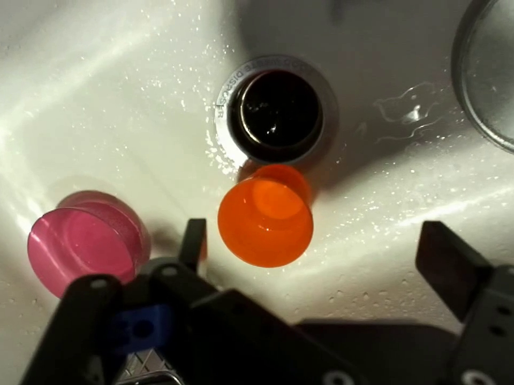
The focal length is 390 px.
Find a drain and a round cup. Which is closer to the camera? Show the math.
Drain: pixel (276, 107), depth ≈ 36.1 cm
Round cup: pixel (88, 238), depth ≈ 45.1 cm
Depths: 36.1 < 45.1
Answer: drain
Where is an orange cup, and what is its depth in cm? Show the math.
Location: (264, 212)
Endpoints: (262, 167), (267, 267)
Apparent size = √((267 − 262)² + (267 − 167)²) = 100 px
True size ≈ 9.3 cm
Distance = focal length × true size / apparent size = 390 × 9.3 / 100 = 36.3 cm
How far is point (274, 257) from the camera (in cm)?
33.0
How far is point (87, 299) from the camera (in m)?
0.10
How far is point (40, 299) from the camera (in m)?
0.46
